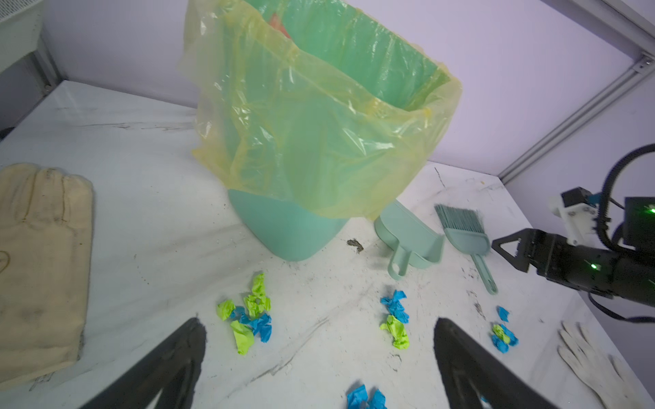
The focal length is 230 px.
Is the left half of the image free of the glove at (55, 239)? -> No.
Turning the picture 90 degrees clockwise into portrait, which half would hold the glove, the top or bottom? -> Top.
